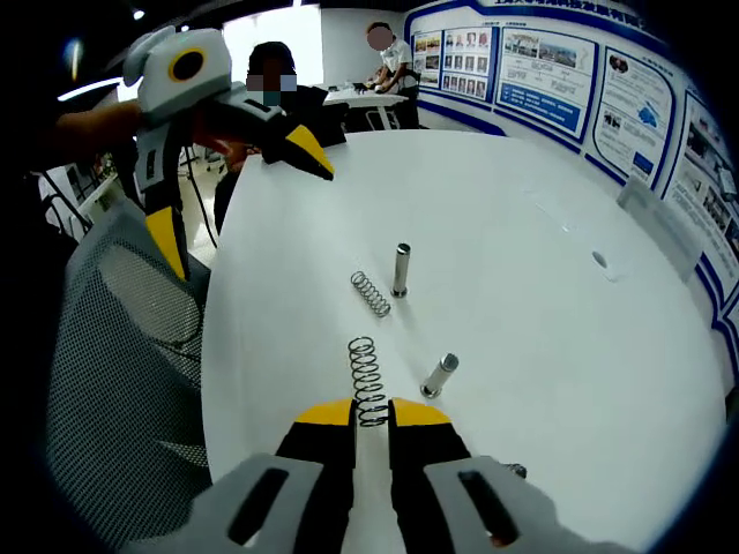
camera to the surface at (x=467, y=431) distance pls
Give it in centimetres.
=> From where the picture was taken, the surface at (x=467, y=431) is about 15.8 cm away.
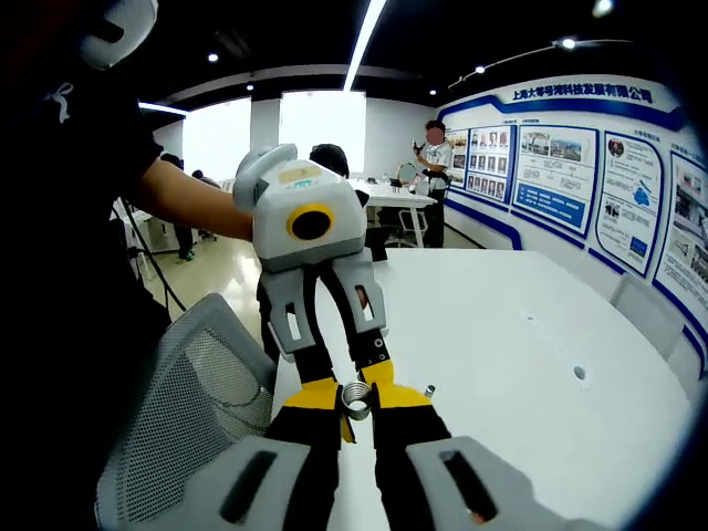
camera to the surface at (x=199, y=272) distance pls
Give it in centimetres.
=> From where the picture was taken, the surface at (x=199, y=272) is about 229.8 cm away.
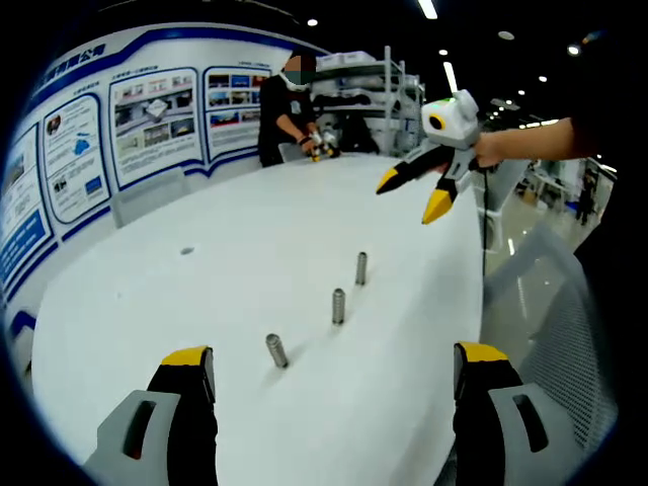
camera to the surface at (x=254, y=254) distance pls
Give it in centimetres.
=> From where the picture was taken, the surface at (x=254, y=254) is about 42.9 cm away.
